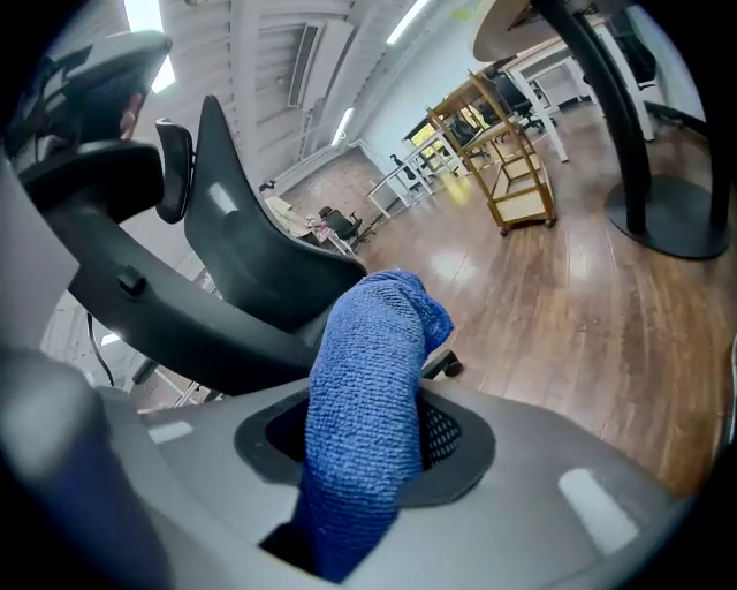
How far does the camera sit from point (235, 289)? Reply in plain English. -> Roughly 0.43 m from the viewpoint.
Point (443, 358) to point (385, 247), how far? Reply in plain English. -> That's roughly 1.98 m.
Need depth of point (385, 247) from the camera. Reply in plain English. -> 2.27 m.
